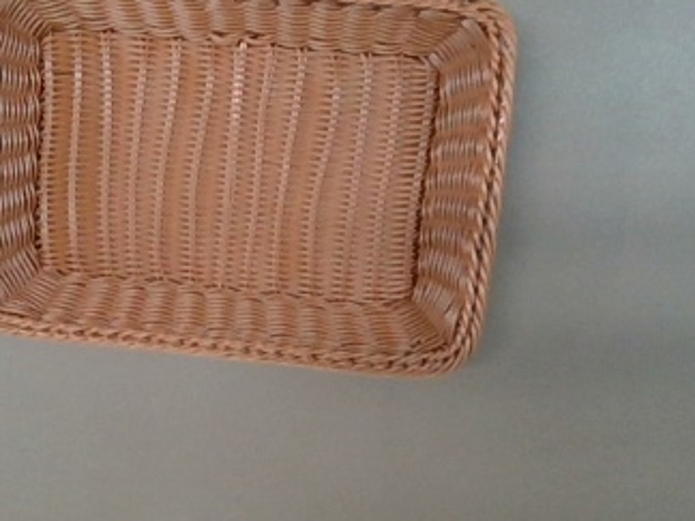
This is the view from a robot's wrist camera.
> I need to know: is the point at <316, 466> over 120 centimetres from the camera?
no
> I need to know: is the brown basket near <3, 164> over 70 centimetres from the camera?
no
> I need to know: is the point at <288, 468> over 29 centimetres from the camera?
yes
